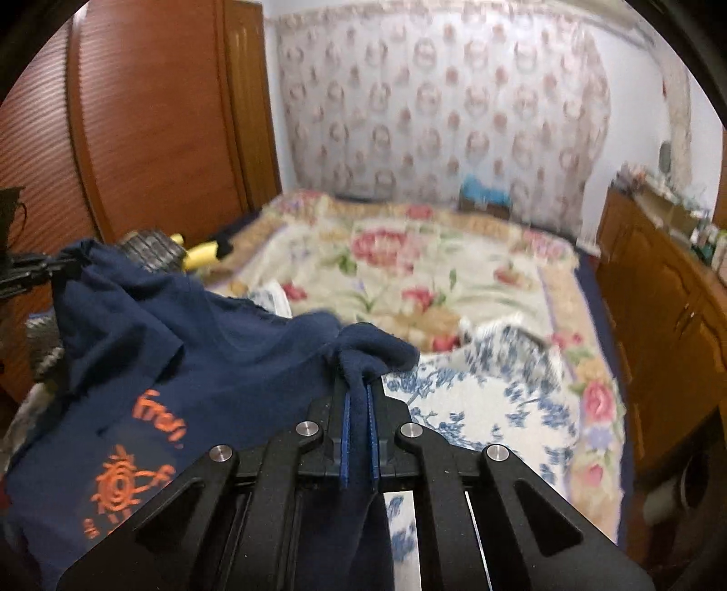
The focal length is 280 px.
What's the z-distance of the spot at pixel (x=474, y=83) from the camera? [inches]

46.8 in, roughly.

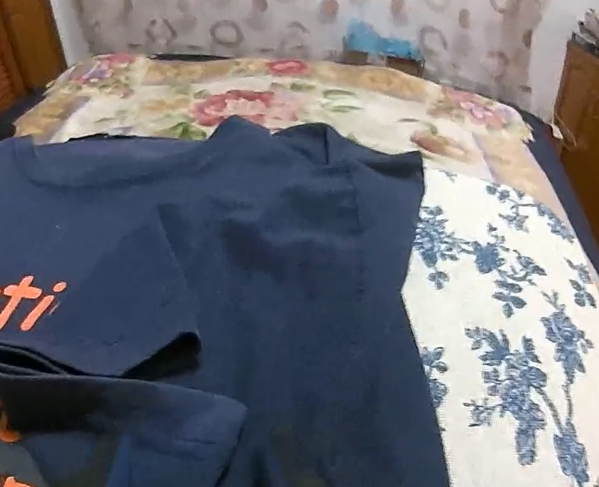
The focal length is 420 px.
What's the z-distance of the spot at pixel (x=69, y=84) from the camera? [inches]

43.2 in, roughly.

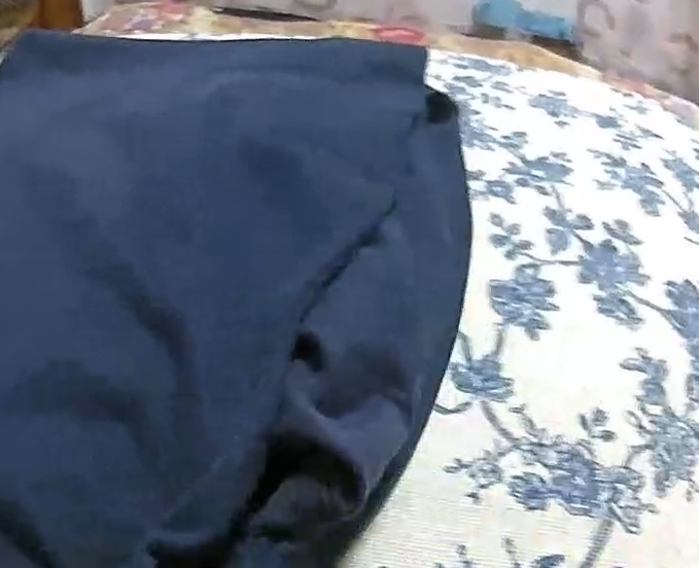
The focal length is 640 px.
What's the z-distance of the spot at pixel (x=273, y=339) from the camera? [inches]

6.0 in, roughly.

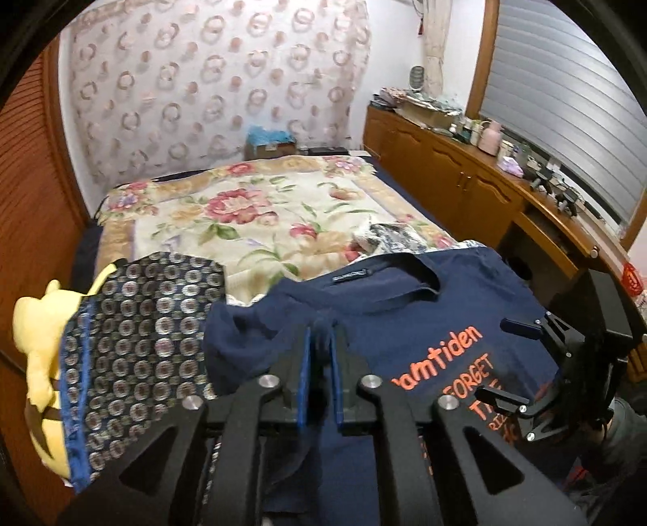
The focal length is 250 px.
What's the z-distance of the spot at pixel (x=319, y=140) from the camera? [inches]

71.6 in, roughly.

